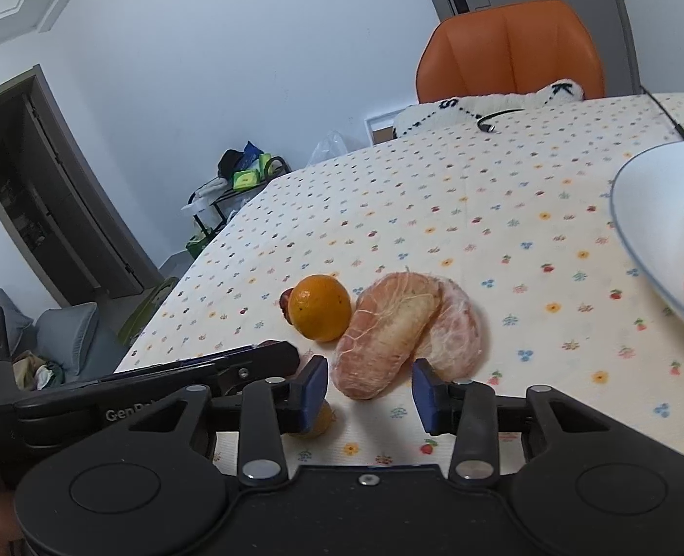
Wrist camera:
Is the separation between the orange seen at column 321, row 308 and the camera under 10 centimeters? (Y/N) N.
Tell me the distance from the camera to the white plate seen at column 651, row 191. (in centimetres) 16.0 centimeters.
Under 300 centimeters from the camera, point column 354, row 85? (Y/N) Y.
Is it more than 28 centimeters from the camera to point column 661, row 265? (Y/N) N.
